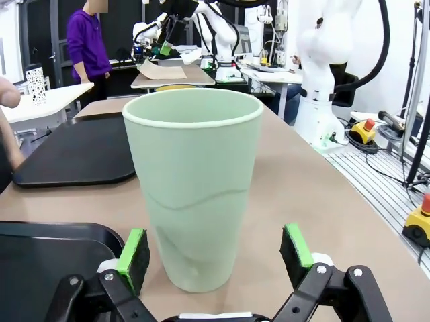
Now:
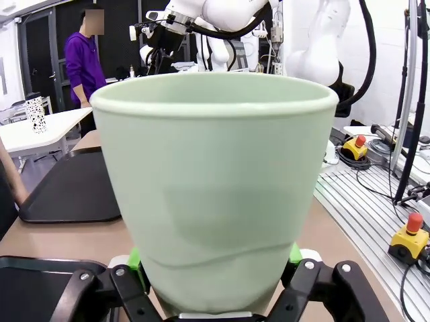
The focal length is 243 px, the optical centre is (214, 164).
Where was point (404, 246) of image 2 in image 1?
[419, 227]
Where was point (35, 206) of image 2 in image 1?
[31, 170]
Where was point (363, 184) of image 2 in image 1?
[373, 166]
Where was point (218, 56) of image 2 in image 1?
[223, 35]
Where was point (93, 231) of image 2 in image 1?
[96, 194]
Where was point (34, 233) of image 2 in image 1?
[28, 198]
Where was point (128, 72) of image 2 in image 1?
[129, 53]
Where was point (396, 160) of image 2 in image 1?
[404, 147]
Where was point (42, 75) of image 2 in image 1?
[42, 55]
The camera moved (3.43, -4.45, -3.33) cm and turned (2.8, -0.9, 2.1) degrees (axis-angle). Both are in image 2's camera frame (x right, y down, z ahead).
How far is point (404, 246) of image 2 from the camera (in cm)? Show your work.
In image 1: (419, 227)
Lens distortion: too large to triangulate
Depth ~ 40.2 cm
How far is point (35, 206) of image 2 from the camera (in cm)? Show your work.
In image 1: (31, 170)
Lens distortion: too large to triangulate
Depth ~ 39.5 cm
